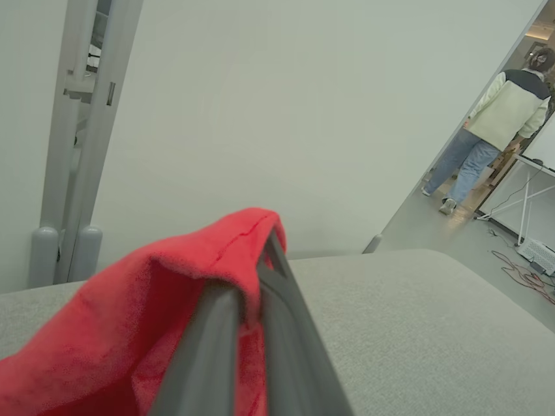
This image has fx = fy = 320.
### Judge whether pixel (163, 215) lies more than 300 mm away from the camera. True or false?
true

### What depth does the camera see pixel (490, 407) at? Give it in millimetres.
The camera is 426 mm from pixel (490, 407).

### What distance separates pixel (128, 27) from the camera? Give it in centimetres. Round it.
About 40 cm from the camera.

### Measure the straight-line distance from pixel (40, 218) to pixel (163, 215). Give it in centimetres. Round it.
Somewhere around 21 cm.

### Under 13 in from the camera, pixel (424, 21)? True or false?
false

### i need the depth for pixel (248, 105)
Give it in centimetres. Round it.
Pixel (248, 105) sits about 58 cm away.

